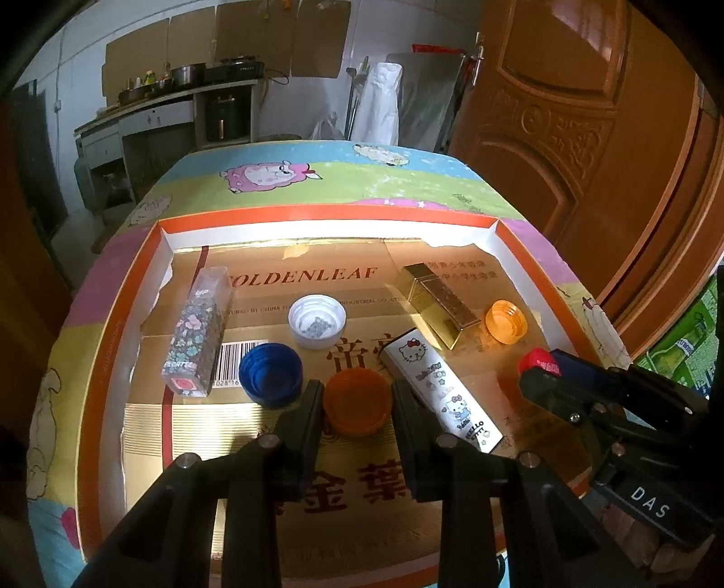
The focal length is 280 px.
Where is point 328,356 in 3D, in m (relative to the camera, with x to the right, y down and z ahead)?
(-0.016, 0.021, 0.144)

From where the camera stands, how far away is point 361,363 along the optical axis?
14.4 centimetres

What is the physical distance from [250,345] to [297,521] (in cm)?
9.3

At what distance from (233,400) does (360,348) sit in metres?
0.072

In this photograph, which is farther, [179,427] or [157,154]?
[157,154]

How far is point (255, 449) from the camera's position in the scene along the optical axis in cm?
7.2

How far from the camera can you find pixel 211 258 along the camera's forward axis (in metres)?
0.187

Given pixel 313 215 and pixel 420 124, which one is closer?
pixel 313 215

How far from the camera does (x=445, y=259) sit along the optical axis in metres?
0.221

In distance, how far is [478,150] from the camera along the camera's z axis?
30.32 inches

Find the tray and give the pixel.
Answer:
(113, 344)

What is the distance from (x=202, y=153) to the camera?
0.367m

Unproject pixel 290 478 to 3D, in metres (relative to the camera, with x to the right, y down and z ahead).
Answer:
(-0.019, 0.046, 0.067)

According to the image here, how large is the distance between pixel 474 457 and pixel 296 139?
1.970 m

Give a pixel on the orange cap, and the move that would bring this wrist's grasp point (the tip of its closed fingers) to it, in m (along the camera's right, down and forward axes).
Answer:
[358, 400], offset (0.000, 0.001, -0.015)

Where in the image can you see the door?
(588, 113)

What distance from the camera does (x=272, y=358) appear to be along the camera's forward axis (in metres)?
0.126

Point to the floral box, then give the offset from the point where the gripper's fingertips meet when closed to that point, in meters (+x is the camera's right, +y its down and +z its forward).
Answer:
(199, 333), offset (-0.078, -0.027, -0.010)

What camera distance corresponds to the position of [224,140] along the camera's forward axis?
1215mm

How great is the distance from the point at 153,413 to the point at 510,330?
8.61 inches

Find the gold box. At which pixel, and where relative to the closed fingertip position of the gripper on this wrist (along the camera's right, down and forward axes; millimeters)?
[441,305], offset (47, -41, 23)

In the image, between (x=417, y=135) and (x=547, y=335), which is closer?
(x=547, y=335)
